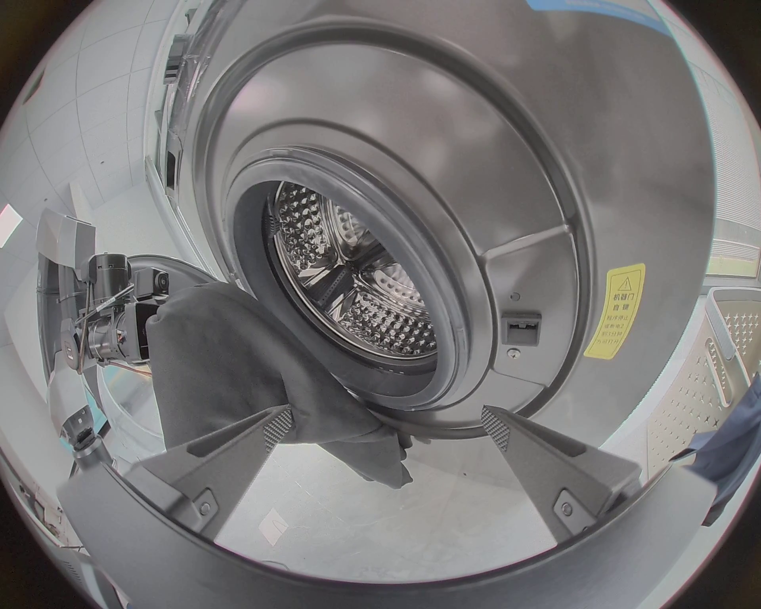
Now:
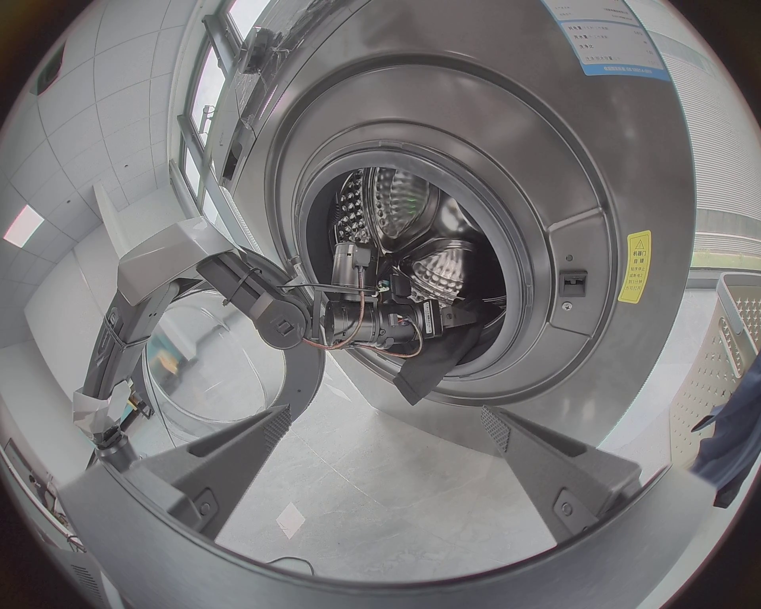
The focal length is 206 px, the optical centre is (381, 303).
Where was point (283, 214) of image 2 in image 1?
[218, 226]
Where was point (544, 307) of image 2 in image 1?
[484, 352]
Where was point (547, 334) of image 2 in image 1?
[491, 379]
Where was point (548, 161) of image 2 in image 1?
[480, 153]
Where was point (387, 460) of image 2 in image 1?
[346, 476]
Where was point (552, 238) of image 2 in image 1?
[490, 269]
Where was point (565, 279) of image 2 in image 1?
[510, 324]
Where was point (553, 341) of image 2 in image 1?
[499, 387]
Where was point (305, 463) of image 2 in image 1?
[267, 477]
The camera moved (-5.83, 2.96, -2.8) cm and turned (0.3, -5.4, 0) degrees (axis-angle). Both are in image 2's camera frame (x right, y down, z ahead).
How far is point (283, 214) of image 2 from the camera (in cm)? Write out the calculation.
In image 1: (218, 226)
Lens distortion: too large to triangulate
Depth ≈ 28.8 cm
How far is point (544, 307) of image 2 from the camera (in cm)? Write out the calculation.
In image 1: (484, 352)
Lens distortion: too large to triangulate
Depth ≈ 14.8 cm
